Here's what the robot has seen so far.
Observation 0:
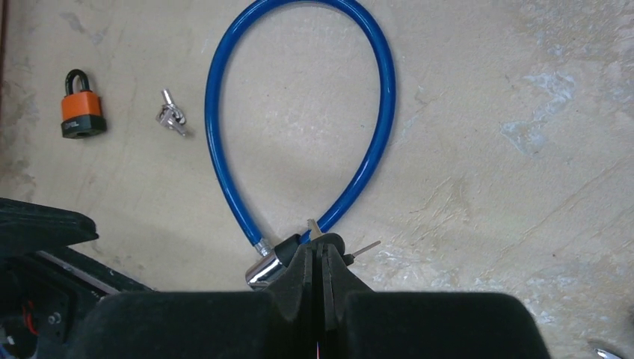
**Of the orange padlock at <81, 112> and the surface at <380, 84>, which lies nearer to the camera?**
The surface at <380, 84> is closer.

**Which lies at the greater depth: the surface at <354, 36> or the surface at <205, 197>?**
That's the surface at <205, 197>.

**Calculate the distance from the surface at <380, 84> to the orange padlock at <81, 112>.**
About 12.2 inches apart.

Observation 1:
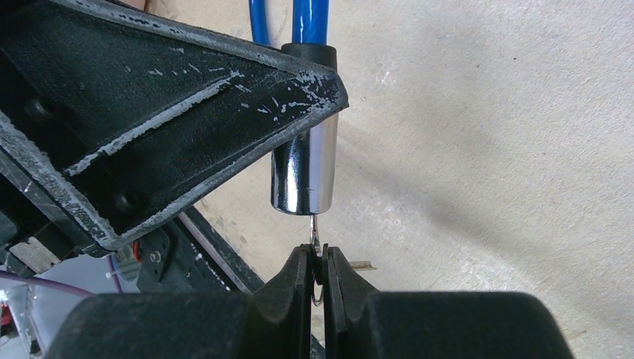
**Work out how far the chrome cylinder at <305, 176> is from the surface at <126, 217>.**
~2.2 inches

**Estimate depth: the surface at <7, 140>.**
Maybe 2.8 inches.

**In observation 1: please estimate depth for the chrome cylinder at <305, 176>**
The chrome cylinder at <305, 176> sits about 4.5 inches away.

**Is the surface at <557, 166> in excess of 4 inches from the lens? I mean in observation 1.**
Yes

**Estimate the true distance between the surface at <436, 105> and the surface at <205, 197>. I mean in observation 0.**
Approximately 8.9 inches.

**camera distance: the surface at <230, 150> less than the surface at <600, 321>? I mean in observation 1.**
Yes

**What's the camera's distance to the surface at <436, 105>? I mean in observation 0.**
It's about 9.7 inches away.

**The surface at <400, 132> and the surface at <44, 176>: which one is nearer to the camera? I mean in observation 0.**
The surface at <400, 132> is closer.

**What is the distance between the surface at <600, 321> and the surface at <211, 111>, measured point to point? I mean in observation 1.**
Around 7.9 inches, point to point.

